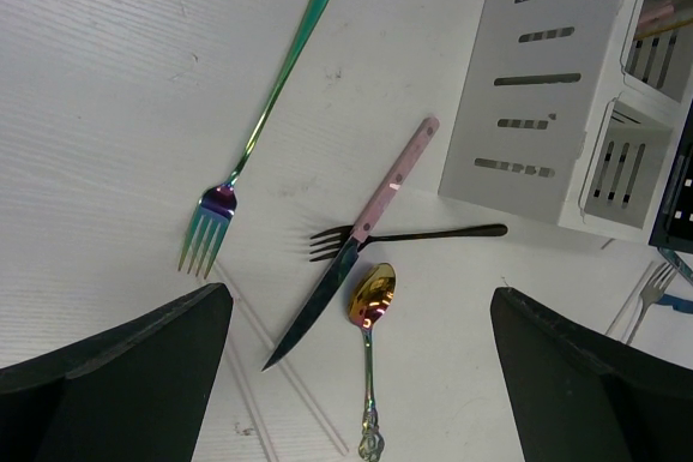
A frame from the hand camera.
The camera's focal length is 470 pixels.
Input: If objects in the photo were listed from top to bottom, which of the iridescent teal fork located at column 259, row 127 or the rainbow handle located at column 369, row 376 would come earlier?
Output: The iridescent teal fork.
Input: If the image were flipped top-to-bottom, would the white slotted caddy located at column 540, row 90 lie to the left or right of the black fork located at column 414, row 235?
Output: Right.
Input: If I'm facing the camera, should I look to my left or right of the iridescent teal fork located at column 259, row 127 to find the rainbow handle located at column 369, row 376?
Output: Left.
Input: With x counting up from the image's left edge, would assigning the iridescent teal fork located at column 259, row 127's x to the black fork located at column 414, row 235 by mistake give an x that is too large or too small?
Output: Too small.
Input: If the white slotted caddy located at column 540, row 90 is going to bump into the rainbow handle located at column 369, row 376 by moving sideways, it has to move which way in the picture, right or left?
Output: Left.
